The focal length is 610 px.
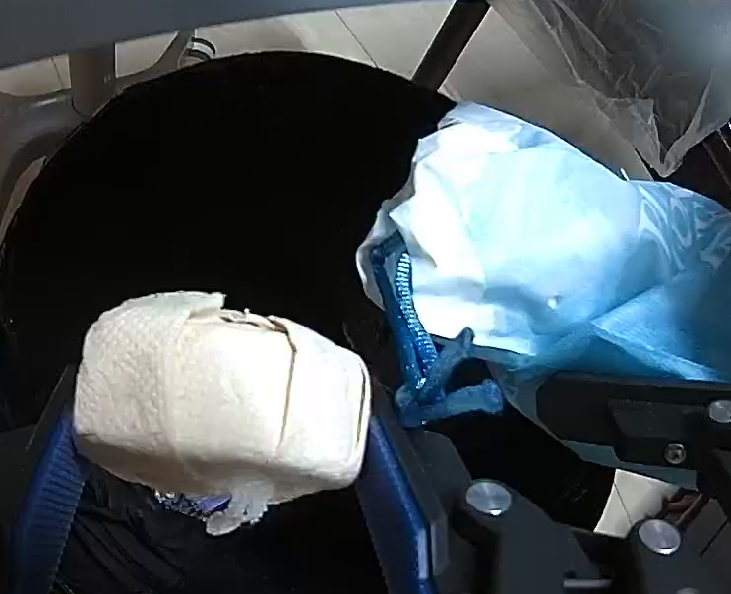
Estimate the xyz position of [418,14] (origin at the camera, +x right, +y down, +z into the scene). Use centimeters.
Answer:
(14.3, -61.5, 123.8)

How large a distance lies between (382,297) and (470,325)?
2.0 centimetres

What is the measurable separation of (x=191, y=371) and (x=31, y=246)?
0.395ft

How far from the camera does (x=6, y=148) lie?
0.69 m

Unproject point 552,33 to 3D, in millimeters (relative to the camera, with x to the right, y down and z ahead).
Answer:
(199, -251, 544)

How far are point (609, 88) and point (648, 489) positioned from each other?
80.0 cm

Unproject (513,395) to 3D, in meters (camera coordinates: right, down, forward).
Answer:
(0.037, 0.024, 0.145)

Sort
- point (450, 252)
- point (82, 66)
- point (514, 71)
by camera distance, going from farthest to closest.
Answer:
point (514, 71) > point (82, 66) > point (450, 252)

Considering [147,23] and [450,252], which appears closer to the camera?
[147,23]

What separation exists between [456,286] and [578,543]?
62mm

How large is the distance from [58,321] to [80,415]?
0.364ft

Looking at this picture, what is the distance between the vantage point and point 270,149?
0.746 ft

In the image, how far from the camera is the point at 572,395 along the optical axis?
0.422 feet

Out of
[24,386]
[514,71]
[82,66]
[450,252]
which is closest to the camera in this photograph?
[450,252]

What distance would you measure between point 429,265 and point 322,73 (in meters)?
0.13

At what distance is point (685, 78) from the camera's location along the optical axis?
415mm

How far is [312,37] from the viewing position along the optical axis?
1.10 m

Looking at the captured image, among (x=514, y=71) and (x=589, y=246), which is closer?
(x=589, y=246)

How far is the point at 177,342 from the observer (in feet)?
0.25

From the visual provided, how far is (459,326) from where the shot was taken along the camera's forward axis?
0.13 m

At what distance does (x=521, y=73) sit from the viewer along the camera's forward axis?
49.18 inches

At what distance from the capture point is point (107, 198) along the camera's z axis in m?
0.19

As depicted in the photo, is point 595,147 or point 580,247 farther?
point 595,147
